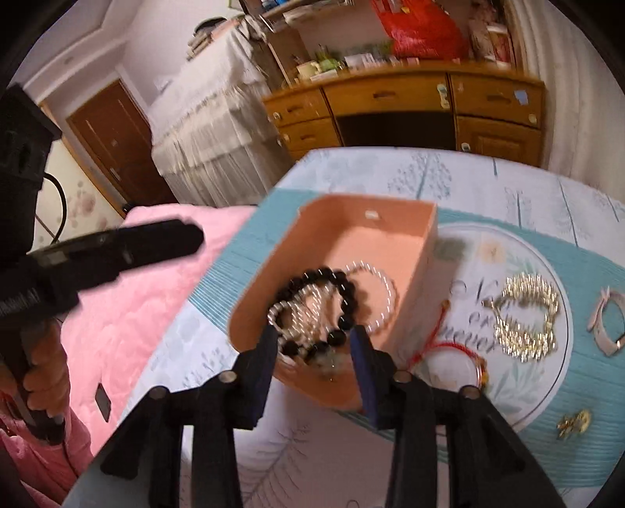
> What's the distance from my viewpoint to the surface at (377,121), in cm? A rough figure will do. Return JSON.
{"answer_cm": 79}
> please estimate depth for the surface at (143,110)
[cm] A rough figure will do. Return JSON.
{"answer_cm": 204}
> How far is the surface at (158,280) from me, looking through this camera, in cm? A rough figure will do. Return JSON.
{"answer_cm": 64}
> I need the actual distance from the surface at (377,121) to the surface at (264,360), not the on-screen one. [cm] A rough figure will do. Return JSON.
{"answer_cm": 97}
